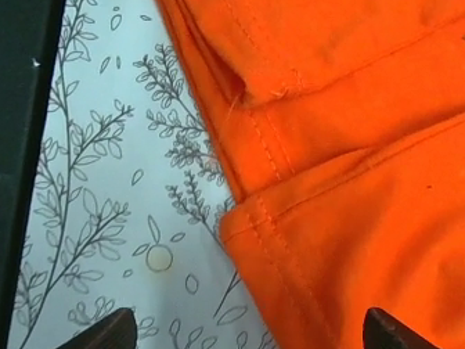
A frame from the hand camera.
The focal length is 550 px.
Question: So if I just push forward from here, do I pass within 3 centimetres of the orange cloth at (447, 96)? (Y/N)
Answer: N

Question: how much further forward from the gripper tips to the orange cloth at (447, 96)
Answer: 7.1 centimetres

